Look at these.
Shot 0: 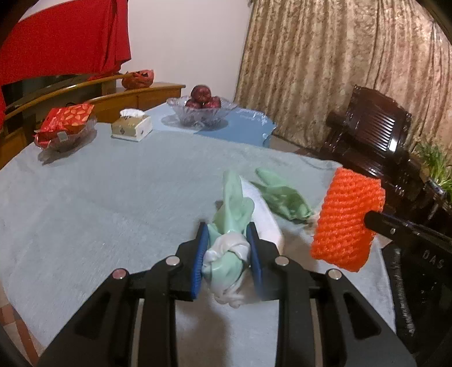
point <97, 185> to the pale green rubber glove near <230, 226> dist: 33.1cm
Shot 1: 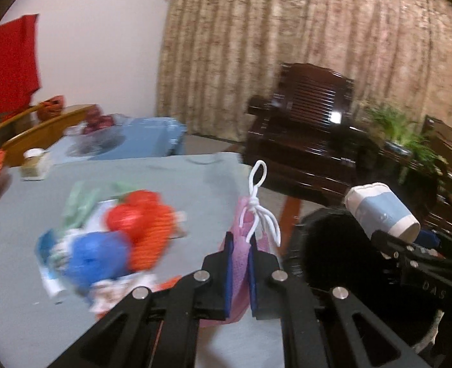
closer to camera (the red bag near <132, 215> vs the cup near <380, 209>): the cup
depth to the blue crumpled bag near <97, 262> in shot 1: 16.8cm
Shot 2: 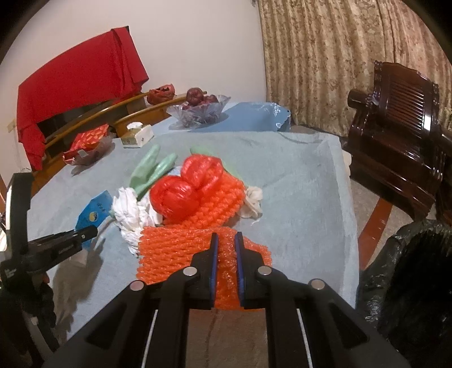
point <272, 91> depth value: 211.5cm
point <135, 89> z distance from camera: 103.6cm
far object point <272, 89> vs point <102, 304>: point <272, 89>
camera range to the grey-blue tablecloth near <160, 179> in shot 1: 43.7cm
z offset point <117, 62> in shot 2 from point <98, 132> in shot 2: 26.0cm
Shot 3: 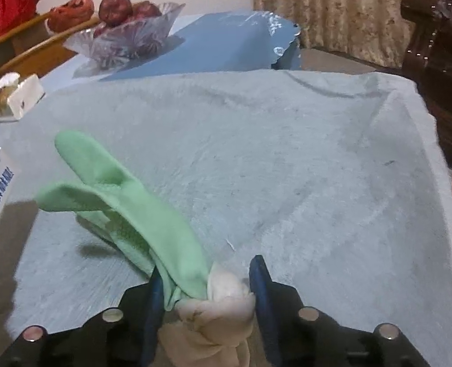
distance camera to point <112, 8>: 42.5cm
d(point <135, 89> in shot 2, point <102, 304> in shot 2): 141.0cm
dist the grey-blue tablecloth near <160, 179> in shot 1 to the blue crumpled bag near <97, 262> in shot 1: 28.5cm
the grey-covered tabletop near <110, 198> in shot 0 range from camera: 28.1cm
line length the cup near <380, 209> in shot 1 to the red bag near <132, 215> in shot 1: 27.9cm
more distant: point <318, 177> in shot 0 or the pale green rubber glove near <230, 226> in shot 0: point <318, 177> in shot 0
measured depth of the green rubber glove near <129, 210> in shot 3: 11.2cm
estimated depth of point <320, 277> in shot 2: 13.8cm
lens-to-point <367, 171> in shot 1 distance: 131.0cm
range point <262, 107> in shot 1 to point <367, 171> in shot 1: 99.2cm
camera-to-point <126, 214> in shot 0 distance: 25.8cm
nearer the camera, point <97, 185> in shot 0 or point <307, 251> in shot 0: point <307, 251> in shot 0
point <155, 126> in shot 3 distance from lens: 26.4cm
